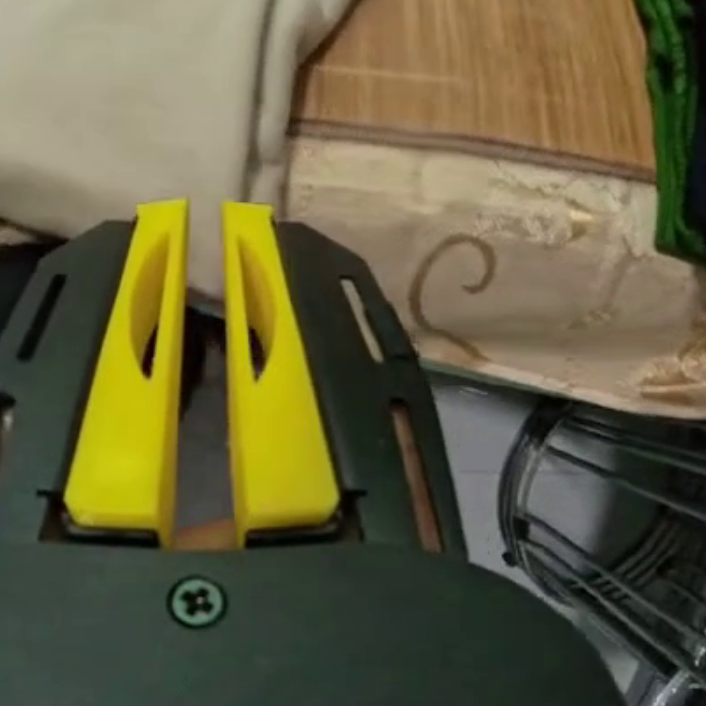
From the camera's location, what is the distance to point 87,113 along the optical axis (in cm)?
22.4

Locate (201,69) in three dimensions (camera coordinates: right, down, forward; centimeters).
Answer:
(-7.7, -15.4, 22.9)

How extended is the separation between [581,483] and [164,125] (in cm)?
91.0

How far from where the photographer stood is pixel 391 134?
0.283m

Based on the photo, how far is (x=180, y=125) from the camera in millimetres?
232

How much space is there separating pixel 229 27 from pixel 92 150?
0.107 meters

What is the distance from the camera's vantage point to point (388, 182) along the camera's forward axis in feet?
0.935

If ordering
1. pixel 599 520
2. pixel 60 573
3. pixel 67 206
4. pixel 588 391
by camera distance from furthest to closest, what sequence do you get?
1. pixel 599 520
2. pixel 588 391
3. pixel 67 206
4. pixel 60 573

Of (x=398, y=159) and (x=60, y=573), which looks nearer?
(x=60, y=573)

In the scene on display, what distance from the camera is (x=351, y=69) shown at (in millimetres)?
281

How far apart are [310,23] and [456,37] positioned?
0.107m

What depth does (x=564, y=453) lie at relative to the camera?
0.797 m

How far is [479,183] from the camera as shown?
0.959 feet

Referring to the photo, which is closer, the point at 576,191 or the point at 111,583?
the point at 111,583

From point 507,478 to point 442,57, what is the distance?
775mm

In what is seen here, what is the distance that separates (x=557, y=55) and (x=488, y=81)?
0.221 ft

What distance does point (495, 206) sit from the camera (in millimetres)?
295

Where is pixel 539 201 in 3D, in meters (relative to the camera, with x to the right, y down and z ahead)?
(0.121, -0.087, 0.299)

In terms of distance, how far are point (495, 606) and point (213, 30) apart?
284 millimetres

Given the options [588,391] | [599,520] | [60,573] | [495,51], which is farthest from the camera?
[599,520]

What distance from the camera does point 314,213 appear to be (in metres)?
0.285

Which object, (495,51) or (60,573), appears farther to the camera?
(495,51)

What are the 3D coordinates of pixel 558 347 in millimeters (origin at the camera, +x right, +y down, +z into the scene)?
(166, 2, 394)
